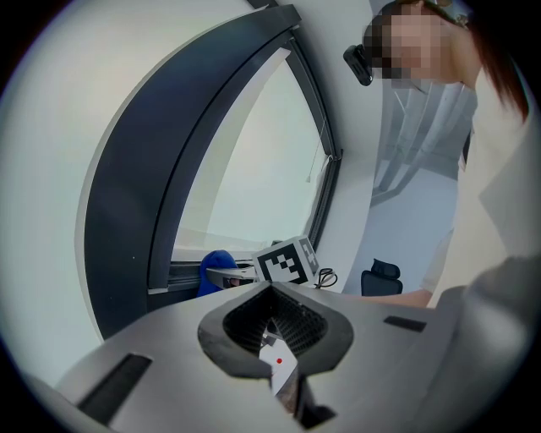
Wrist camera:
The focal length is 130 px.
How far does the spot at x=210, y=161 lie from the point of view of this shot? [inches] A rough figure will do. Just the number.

10

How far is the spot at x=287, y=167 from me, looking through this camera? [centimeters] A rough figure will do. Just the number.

49

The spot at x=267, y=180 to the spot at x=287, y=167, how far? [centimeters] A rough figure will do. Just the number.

14

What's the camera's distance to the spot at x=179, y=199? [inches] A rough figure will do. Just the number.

6

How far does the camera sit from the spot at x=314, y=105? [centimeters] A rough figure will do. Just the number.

47

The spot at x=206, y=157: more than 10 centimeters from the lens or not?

yes

